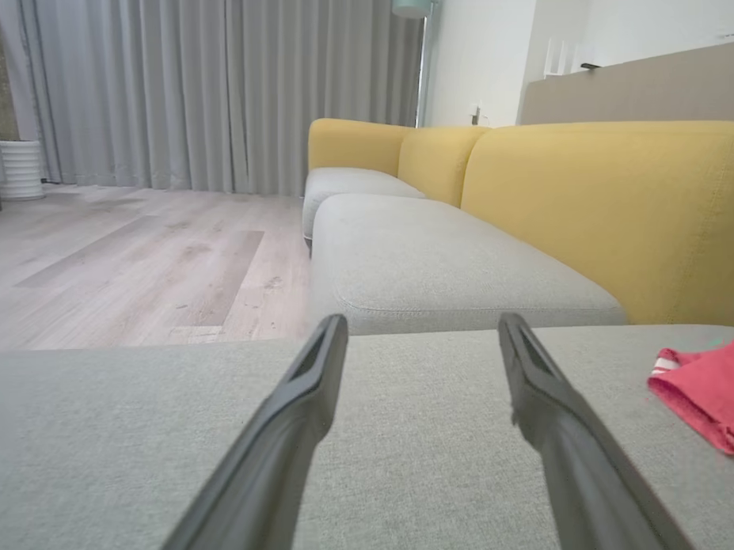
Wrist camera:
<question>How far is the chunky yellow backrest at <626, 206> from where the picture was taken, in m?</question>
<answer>0.72 meters or so.</answer>
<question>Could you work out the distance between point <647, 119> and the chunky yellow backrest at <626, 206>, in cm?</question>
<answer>It comes to 52 centimeters.</answer>
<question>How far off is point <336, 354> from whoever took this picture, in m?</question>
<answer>It's about 0.09 meters away.</answer>
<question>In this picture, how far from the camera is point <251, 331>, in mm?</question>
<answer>Roughly 1187 millimeters.</answer>
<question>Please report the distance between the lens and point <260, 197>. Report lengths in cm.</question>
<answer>Somewhere near 340 centimeters.</answer>
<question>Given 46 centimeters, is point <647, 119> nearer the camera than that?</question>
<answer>no</answer>
